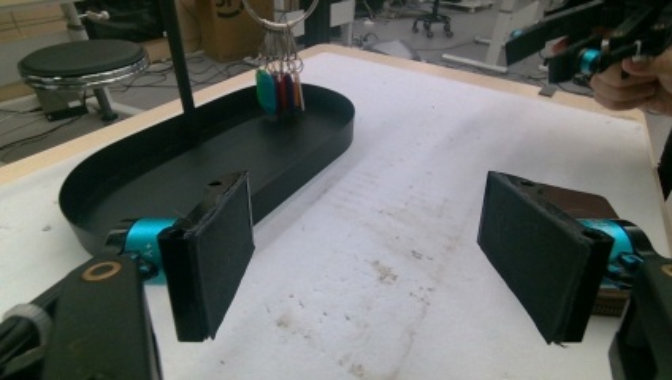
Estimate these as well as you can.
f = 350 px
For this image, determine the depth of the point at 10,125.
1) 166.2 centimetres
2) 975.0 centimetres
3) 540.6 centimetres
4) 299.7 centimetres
1
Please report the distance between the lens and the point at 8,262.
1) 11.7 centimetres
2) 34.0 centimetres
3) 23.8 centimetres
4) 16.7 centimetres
3
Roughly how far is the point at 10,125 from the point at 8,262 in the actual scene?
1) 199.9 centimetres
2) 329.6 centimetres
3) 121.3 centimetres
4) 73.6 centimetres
1
